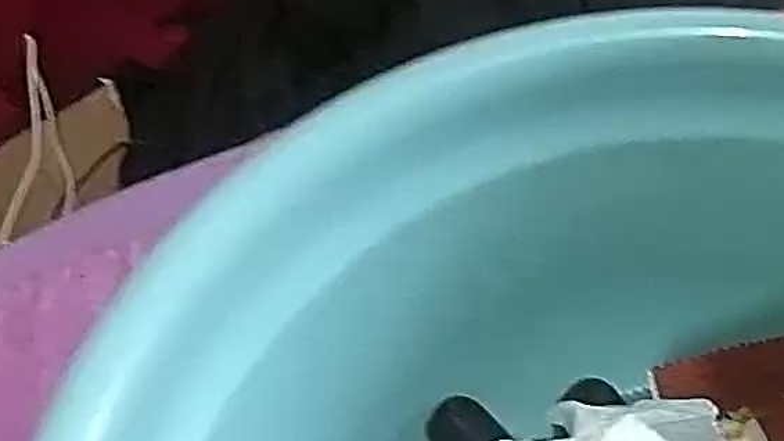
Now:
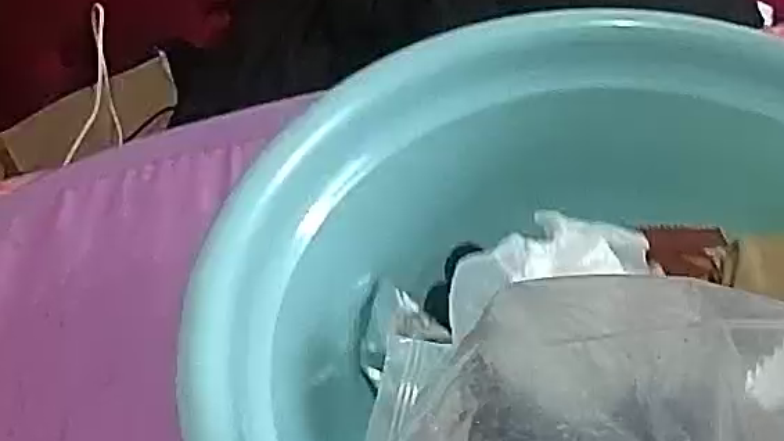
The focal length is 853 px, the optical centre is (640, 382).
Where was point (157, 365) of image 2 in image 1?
out of view
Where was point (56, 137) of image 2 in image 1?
[0, 192]
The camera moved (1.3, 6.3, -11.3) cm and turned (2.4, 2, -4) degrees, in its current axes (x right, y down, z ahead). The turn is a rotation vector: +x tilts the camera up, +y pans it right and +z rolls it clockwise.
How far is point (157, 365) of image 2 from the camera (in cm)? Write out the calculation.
Match in image 1: out of view, so can't triangulate
Depth by eye ≈ 29.6 cm
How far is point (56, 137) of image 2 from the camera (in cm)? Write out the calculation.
Match in image 1: (0, 192)
Lens distortion: too large to triangulate
Depth by eye ≈ 71.0 cm
